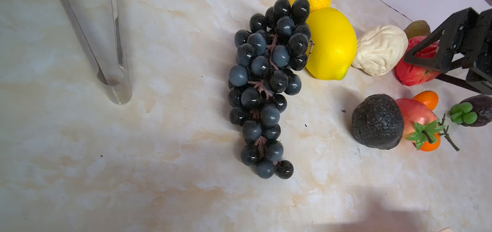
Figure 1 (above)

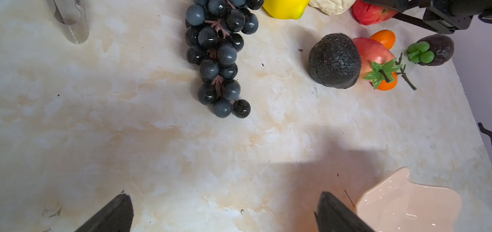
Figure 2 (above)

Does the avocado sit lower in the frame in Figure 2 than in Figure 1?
No.
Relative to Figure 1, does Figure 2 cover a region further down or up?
Down.
